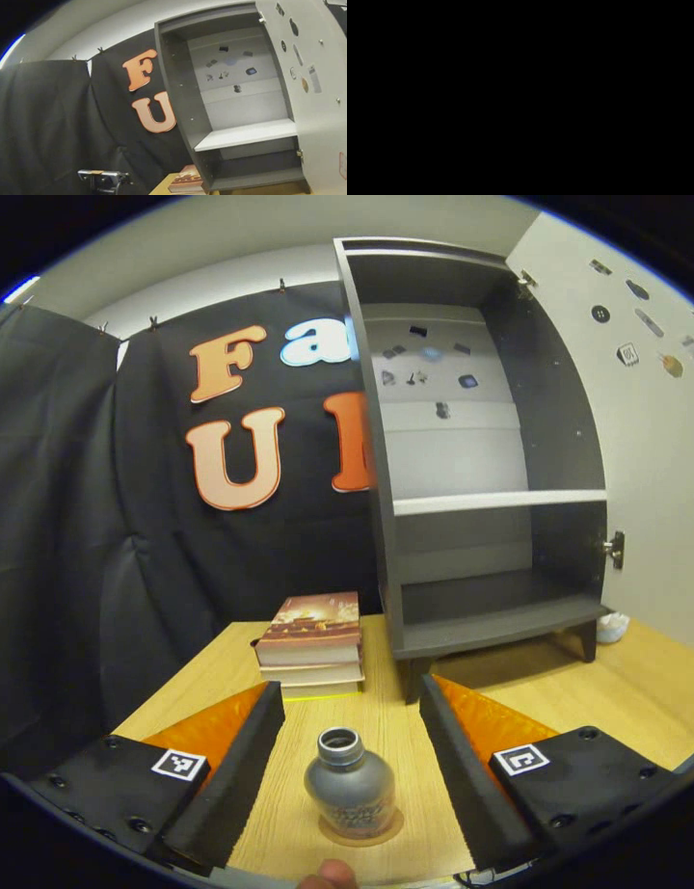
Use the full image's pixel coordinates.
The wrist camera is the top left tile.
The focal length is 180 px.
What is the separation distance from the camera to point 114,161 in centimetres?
130.8

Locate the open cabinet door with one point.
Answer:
[324, 101]

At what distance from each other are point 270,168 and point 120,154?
1.122m

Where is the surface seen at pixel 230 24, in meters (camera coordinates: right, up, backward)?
(0.209, 0.422, -0.737)

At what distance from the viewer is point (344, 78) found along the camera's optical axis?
0.121 metres

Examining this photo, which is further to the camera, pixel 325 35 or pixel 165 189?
pixel 165 189

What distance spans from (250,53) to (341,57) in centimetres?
77.8

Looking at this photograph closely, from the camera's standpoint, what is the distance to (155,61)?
116.8cm

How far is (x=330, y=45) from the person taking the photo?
0.438 feet

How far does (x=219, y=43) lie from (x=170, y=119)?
2.039ft

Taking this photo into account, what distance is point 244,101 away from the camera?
0.854 meters

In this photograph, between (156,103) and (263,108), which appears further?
(156,103)

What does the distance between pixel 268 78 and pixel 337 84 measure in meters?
0.718

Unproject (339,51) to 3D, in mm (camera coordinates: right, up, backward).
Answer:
(156, 79, -114)

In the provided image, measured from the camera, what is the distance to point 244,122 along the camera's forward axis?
85.8 cm

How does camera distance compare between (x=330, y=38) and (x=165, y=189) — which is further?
(x=165, y=189)

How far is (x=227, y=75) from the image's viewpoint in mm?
888

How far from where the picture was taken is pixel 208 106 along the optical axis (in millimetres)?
936
